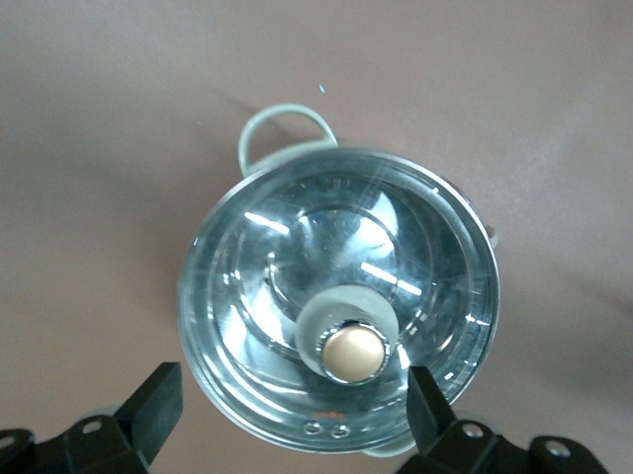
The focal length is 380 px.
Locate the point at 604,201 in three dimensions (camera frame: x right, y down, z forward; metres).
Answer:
(0.308, -0.043, 0.410)

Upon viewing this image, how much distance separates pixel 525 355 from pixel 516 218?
16.7 centimetres

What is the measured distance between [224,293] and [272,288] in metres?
0.077

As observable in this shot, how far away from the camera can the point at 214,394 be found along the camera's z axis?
28.8 centimetres

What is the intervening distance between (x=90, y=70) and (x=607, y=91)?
20.13 inches

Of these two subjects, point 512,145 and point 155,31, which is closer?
point 155,31

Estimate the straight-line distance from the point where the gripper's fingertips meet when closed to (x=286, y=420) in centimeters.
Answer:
16.3

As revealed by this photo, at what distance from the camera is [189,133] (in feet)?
1.249

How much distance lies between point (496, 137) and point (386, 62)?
0.136m

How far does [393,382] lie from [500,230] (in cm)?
21.0

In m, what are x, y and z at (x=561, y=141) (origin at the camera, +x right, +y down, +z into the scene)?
(0.251, -0.103, 0.394)

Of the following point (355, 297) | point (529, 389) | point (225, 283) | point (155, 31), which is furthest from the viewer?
point (529, 389)

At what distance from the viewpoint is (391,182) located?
0.271 metres

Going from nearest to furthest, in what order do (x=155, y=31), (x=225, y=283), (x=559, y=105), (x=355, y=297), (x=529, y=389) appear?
(x=355, y=297) < (x=225, y=283) < (x=155, y=31) < (x=559, y=105) < (x=529, y=389)

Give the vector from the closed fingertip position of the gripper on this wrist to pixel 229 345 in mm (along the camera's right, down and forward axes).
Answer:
(-62, 22, 146)

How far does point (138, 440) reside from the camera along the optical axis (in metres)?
0.115

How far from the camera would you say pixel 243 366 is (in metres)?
0.315

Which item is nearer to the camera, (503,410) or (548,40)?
(548,40)

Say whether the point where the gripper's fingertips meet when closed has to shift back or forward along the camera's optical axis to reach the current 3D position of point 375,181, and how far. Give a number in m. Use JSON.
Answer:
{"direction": "forward", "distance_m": 0.111}

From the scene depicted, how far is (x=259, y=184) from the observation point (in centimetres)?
26.3

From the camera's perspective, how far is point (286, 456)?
47.4 centimetres

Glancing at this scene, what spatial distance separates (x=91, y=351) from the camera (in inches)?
16.99

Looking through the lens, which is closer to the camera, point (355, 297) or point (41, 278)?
point (355, 297)

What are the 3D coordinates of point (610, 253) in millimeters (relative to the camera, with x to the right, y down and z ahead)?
(325, 13, 423)

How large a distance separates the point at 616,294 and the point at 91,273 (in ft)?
1.928

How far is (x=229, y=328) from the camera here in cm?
31.3

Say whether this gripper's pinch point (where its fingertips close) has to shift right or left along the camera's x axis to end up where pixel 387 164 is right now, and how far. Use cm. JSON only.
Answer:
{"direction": "right", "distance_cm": 5.6}
